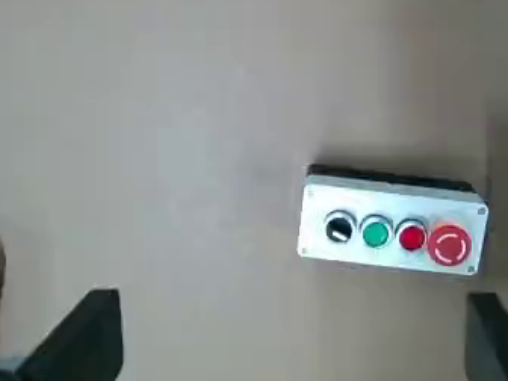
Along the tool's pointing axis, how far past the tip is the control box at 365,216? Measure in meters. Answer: Approximately 0.372 meters.
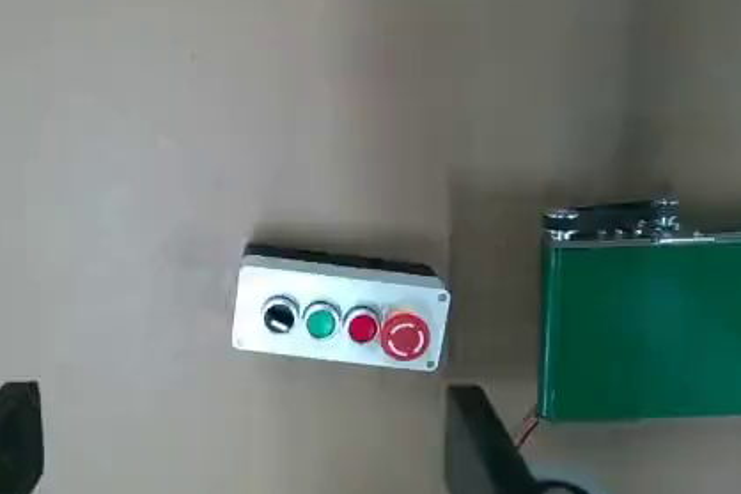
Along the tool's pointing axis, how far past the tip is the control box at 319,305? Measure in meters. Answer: Approximately 0.381 meters.
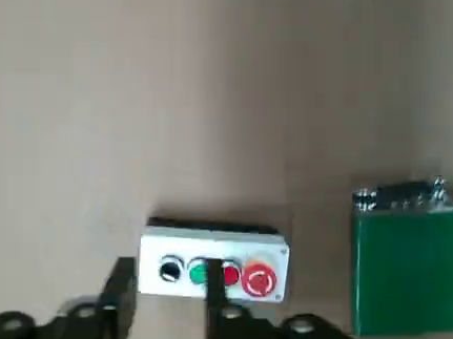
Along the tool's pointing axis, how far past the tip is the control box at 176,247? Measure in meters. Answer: Approximately 0.297 meters.
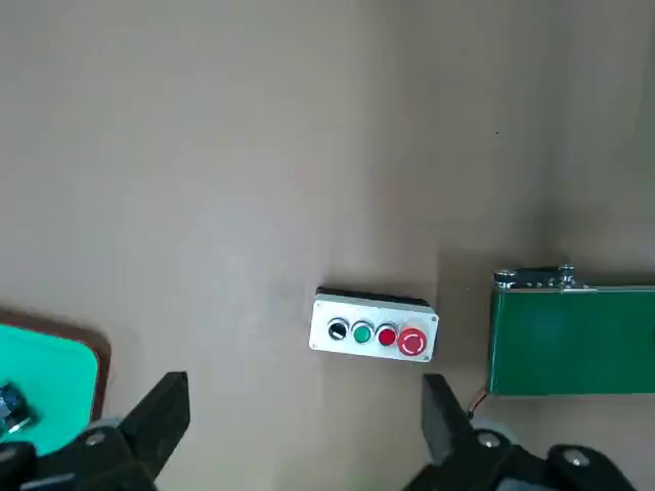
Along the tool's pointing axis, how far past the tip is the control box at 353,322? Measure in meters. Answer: Approximately 0.372 meters.
